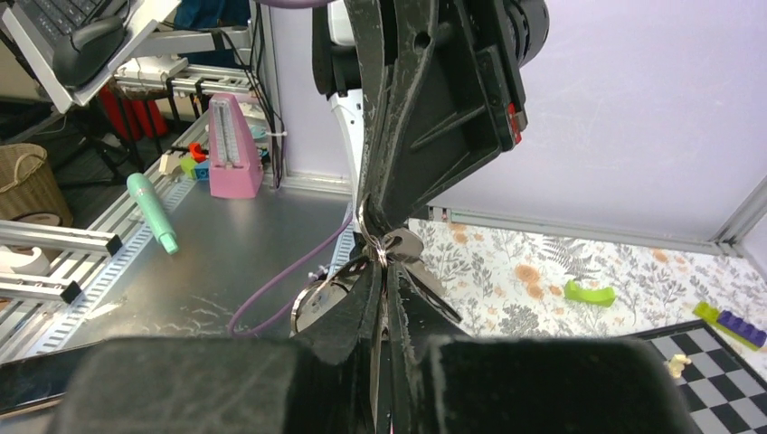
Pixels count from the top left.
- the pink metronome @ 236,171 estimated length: 20.2 centimeters
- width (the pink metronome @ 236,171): 8.7 centimeters
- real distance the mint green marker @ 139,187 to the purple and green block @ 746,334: 109.9 centimeters
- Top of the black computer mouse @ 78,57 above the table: 36.7 centimeters
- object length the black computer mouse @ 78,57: 9.7 centimeters
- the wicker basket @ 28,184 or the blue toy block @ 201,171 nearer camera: the blue toy block
